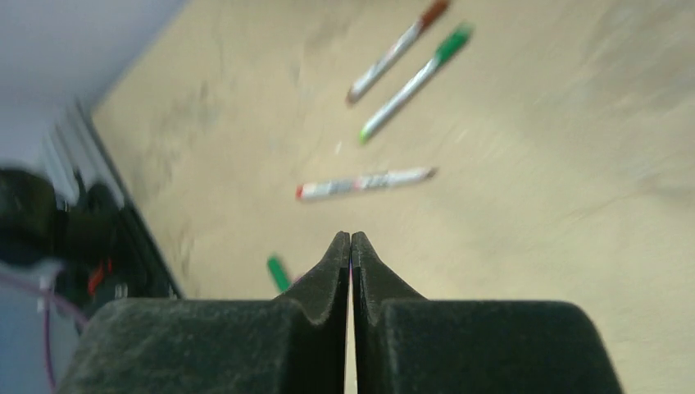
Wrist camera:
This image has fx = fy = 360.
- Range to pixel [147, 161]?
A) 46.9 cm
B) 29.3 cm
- A
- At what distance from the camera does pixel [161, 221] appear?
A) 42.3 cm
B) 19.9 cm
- A
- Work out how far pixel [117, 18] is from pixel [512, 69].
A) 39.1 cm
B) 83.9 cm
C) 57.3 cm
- C
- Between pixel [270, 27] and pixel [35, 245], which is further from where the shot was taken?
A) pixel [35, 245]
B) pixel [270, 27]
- B
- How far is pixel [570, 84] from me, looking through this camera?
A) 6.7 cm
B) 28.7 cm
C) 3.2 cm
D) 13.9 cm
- B
